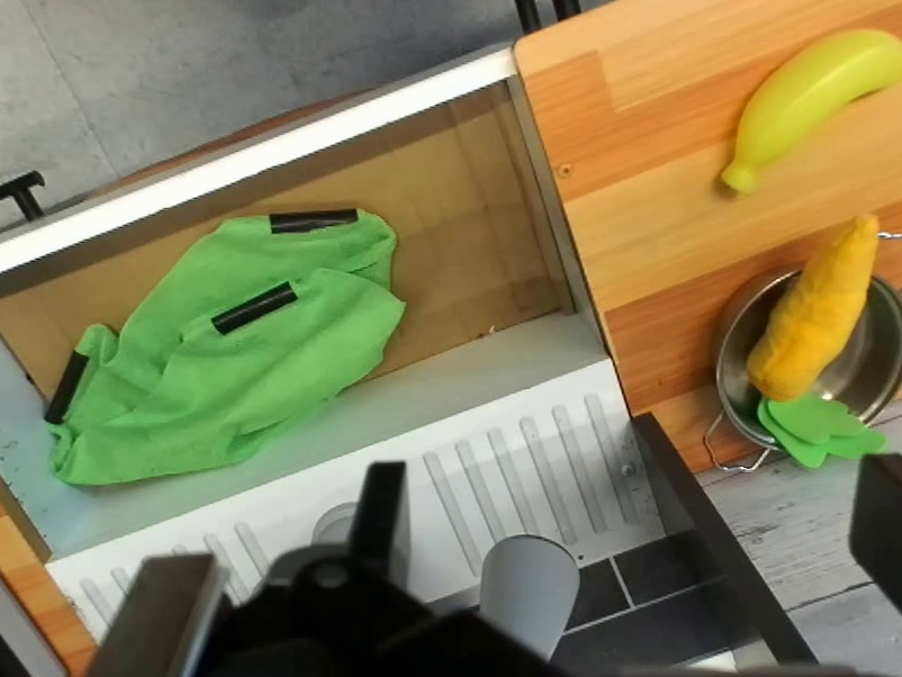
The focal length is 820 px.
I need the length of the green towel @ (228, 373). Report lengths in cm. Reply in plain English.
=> My estimate is 25.0 centimeters.
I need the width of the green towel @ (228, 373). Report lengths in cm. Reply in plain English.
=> About 11.1 centimeters across.
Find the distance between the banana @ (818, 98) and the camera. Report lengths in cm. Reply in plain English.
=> Roughly 35.1 centimeters.
